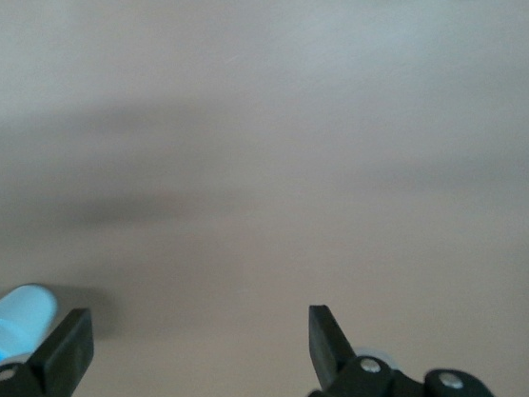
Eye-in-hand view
* **the blue cup at (11,327) side relative to gripper (left/right):** left
* **Wrist camera up/down from the gripper's centerline toward the blue cup at (11,327):** down
* **fingers to the blue cup at (11,327) forward along the gripper's pointing direction:** 20.5 centimeters
